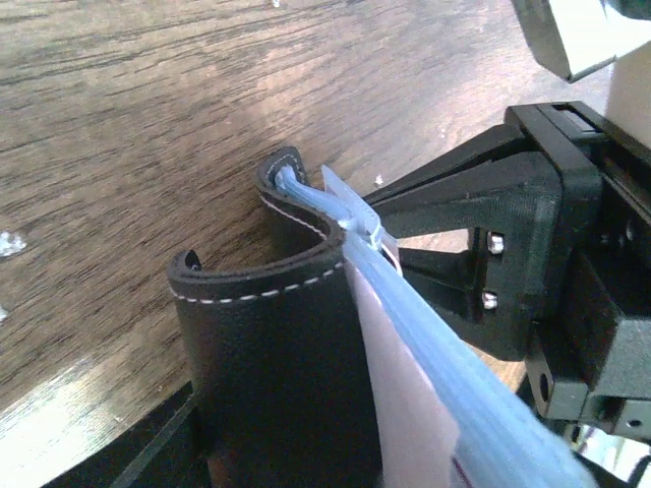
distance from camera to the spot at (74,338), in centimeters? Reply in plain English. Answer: The spot at (74,338) appears at a camera distance of 10.5 centimeters.
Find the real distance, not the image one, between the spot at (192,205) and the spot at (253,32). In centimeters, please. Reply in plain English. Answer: Between the spot at (192,205) and the spot at (253,32), the distance is 6.5 centimeters.
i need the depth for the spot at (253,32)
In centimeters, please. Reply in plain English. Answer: The spot at (253,32) sits 13.7 centimeters from the camera.
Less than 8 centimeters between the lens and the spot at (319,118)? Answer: No
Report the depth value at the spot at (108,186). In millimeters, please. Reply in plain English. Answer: In this image, the depth of the spot at (108,186) is roughly 109 millimeters.
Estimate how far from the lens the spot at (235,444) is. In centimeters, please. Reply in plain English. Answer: The range from the camera to the spot at (235,444) is 7.4 centimeters.
